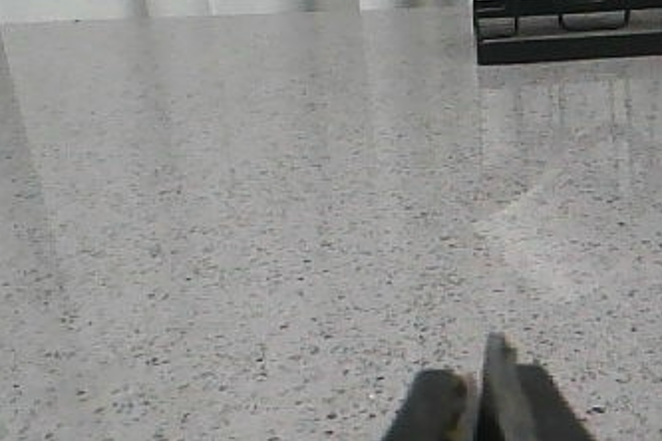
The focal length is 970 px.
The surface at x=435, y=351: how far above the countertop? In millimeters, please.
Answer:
0 mm
